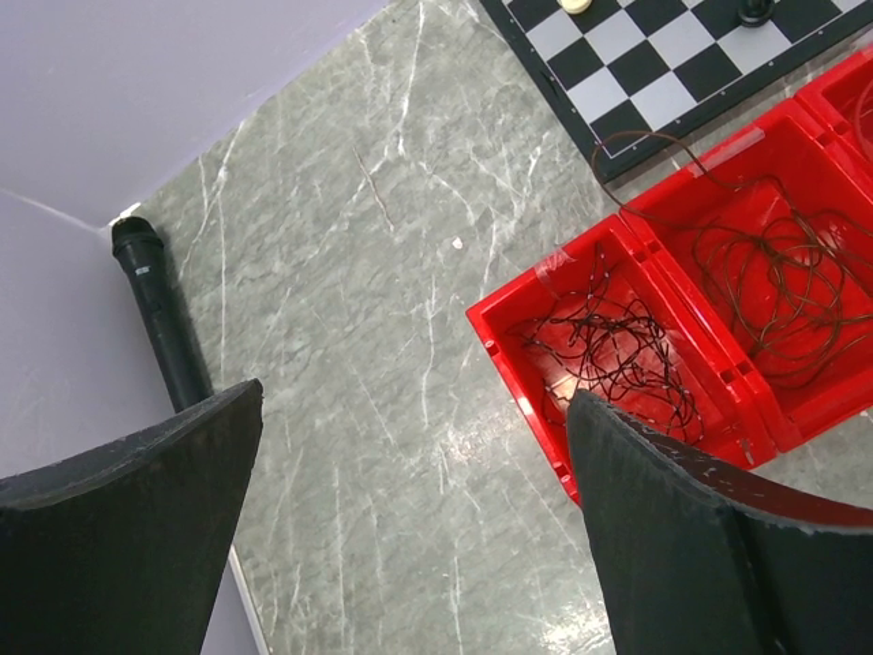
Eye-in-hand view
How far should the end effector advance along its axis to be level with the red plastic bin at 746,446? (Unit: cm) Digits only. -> 7.4
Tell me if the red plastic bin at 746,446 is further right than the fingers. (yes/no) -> yes
